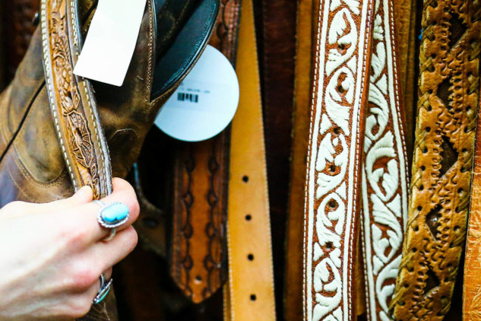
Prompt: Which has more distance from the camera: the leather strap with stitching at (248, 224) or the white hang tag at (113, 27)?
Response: leather strap with stitching

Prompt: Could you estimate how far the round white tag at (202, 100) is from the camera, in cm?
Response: 51.5

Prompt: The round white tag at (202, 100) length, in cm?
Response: 6.1

